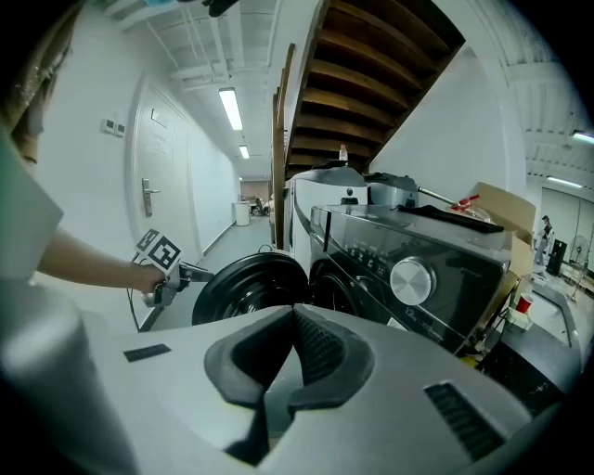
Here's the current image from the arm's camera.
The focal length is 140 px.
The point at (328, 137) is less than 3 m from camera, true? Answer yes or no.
Yes.

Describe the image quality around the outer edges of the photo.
The edges are dark and strongly curved, as with a fisheye lens.

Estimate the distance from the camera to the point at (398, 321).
0.17 m.

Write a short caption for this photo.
Gripper's view of an appliance beneath a staircase

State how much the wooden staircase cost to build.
Can't tell from the photo.

